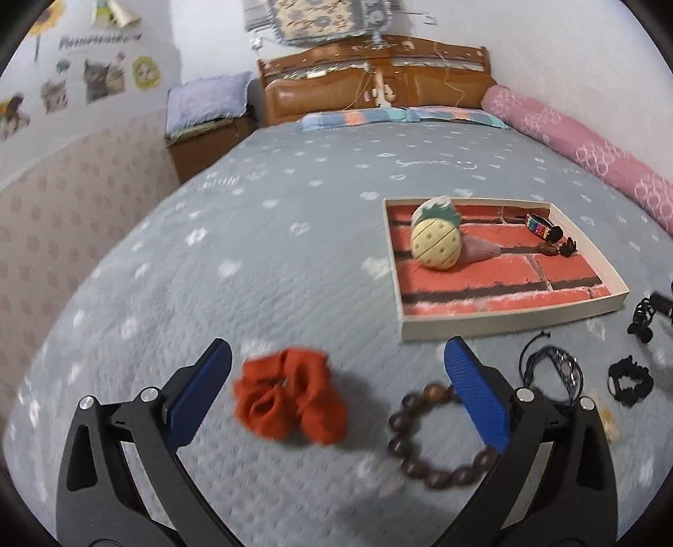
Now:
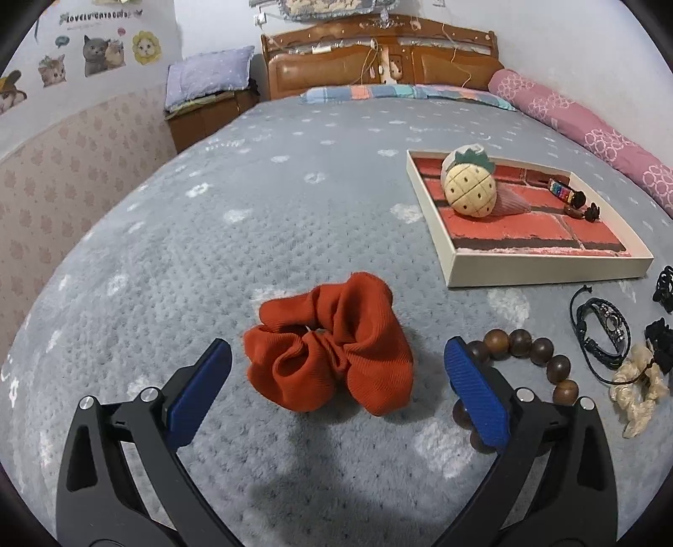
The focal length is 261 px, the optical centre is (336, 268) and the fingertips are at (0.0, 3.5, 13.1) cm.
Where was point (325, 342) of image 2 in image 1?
[287, 394]
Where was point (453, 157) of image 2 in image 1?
[420, 212]
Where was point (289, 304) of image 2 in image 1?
[263, 365]
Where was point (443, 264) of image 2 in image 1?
[398, 322]
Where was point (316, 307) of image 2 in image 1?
[283, 368]
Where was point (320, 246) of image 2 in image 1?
[297, 304]
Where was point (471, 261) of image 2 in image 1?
[418, 325]
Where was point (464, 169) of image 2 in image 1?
[428, 226]
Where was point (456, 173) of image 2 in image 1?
[420, 230]
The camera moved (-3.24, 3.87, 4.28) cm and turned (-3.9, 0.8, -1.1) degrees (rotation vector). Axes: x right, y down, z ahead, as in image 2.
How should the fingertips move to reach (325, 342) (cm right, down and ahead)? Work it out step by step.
Match in image 1: (287, 394)
Lens distortion: too large to triangulate
Depth: about 12.6 cm
Right of the camera = (x - centre x) * depth / focal length = (325 - 336) * 12.6 / 261 = -0.5 cm
Down from the camera = (y - centre y) * depth / focal length = (342 - 268) * 12.6 / 261 = 3.6 cm
Offset = (right, down, depth) - fingertips = (-0.5, 3.6, 12.6) - (0.0, 3.5, 13.1) = (-0.5, 0.1, -0.5) cm
Would the fingertips close on that exact spot? yes
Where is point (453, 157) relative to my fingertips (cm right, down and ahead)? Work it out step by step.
Match in image 1: (420, 212)
Lens distortion: too large to triangulate
Depth: about 25.5 cm
Right of the camera: about 13.2 cm
Down from the camera: about -12.6 cm
Offset = (right, down, depth) - fingertips = (13.2, -12.6, 25.5) - (0.0, 3.5, 13.1) = (13.2, -16.1, 12.4) cm
Would the fingertips close on that exact spot? no
